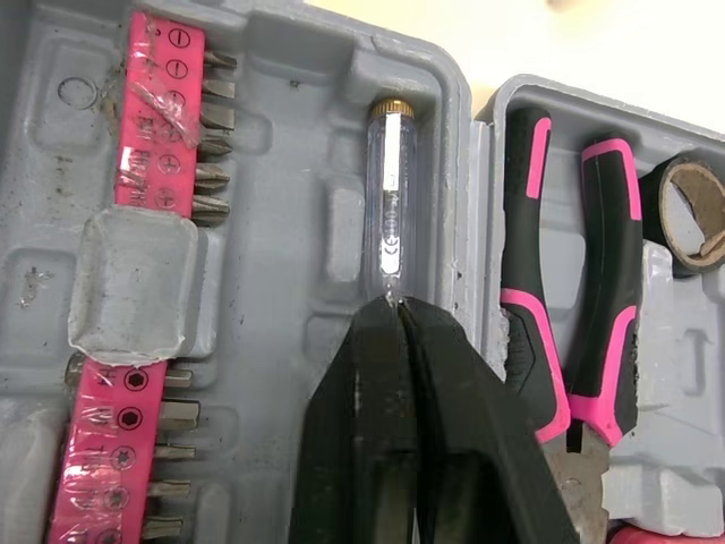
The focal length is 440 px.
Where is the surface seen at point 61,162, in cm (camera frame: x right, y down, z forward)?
(-6.9, -2.6, 10.1)

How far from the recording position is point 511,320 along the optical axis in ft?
0.41

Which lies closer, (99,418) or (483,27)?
(99,418)

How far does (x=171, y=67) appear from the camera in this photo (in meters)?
0.10

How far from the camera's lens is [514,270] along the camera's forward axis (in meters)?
0.13

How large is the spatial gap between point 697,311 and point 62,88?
0.21 metres

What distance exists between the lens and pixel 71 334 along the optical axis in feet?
0.29

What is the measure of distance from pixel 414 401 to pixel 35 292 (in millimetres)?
85

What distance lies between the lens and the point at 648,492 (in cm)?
13.6

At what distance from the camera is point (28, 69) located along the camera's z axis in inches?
4.00

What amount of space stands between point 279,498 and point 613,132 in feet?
0.49

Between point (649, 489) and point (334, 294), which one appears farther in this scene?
point (649, 489)

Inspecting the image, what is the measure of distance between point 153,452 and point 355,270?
0.202 feet

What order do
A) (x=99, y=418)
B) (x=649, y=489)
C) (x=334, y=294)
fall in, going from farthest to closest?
1. (x=649, y=489)
2. (x=334, y=294)
3. (x=99, y=418)

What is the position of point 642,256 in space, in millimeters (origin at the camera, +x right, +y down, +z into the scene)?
(91, -6, 142)

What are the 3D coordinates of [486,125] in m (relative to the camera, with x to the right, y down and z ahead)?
(0.035, -0.043, 0.126)

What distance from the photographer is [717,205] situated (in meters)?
0.16

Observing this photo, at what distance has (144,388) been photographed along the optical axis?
9.2 centimetres

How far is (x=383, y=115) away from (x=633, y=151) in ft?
0.30

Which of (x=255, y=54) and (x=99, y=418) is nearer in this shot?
(x=99, y=418)

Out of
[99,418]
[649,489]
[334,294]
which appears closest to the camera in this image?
[99,418]

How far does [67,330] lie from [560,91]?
147 millimetres

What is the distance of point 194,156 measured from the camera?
0.10 m
